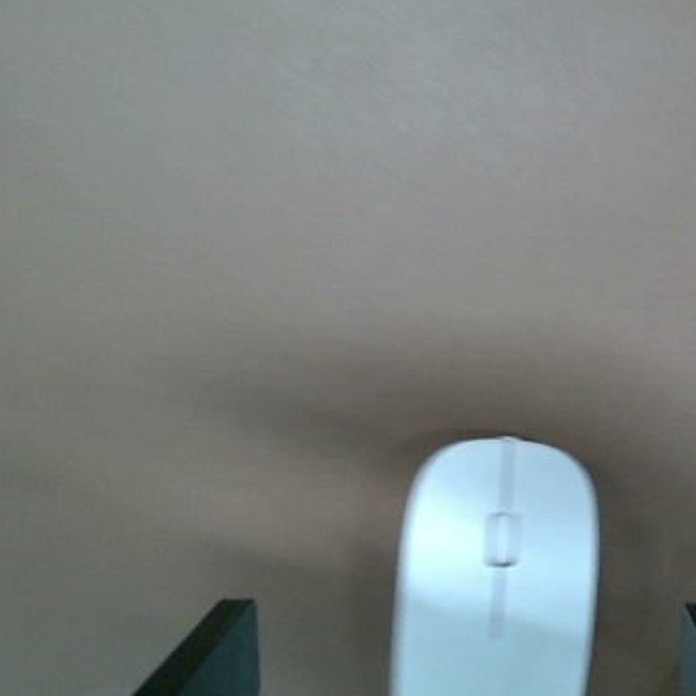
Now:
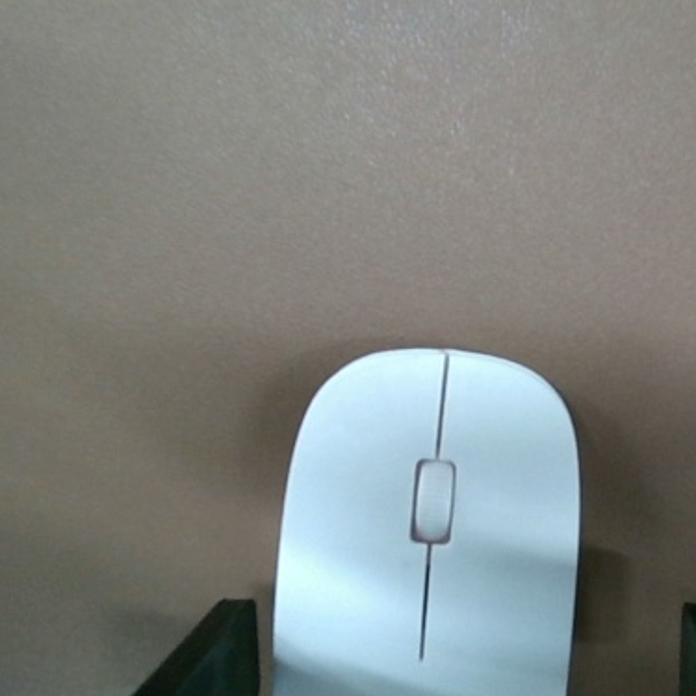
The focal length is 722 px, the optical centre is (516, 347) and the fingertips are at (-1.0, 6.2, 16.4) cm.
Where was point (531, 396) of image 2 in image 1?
[565, 470]
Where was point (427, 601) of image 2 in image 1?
[494, 603]
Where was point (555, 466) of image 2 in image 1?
[580, 515]
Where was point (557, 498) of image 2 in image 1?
[581, 535]
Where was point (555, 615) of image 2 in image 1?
[580, 611]
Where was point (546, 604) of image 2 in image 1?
[574, 604]
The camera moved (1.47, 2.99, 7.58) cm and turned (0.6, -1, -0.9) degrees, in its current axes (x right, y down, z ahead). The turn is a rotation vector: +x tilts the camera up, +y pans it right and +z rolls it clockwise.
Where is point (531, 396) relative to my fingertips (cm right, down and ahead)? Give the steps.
In image 1: (565, 470)
Lens distortion: small
Without the rotation = (565, 470) rotated by (-0.6, 1, 0.9) degrees = (576, 479)
Parallax in y = 479 - 396 = 83 px
Pixels from centre = 479 - 347 = 132 px
Depth = (focal length * move down - pixels from centre * move ahead) / parallax = (722 * 2.99 - 132 * 7.58) / 83 = (2158.78 - 1000.56) / 83 = 1158.22 / 83 = 14.0 cm
Right of the camera = (x - centre x) * depth / focal length = (531 - 516) * 14.0 / 722 = 0.3 cm
Down from the camera = (y - centre y) * depth / focal length = (396 - 347) * 14.0 / 722 = 1.0 cm
Offset = (right, down, depth) - fingertips = (0.3, 1.0, 14.0) - (-1.0, 6.2, 16.4) = (1.3, -5.2, -2.4) cm
Would the fingertips close on that exact spot? no
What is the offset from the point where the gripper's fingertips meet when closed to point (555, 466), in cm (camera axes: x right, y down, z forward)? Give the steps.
In image 1: (580, 515)
Lens distortion: small
Without the rotation = (580, 515) rotated by (-0.6, 1, 0.9) degrees = (590, 524)
Parallax in y = 524 - 466 = 58 px
Pixels from centre = 524 - 347 = 177 px
Depth = (focal length * move down - pixels from centre * move ahead) / parallax = (722 * 2.99 - 177 * 7.58) / 58 = (2158.78 - 1341.66) / 58 = 817.12 / 58 = 14.1 cm
Right of the camera = (x - centre x) * depth / focal length = (555 - 516) * 14.1 / 722 = 0.8 cm
Down from the camera = (y - centre y) * depth / focal length = (466 - 347) * 14.1 / 722 = 2.3 cm
Offset = (right, down, depth) - fingertips = (0.8, 2.3, 14.1) - (-1.0, 6.2, 16.4) = (1.8, -3.9, -2.3) cm
Would the fingertips close on that exact spot? no
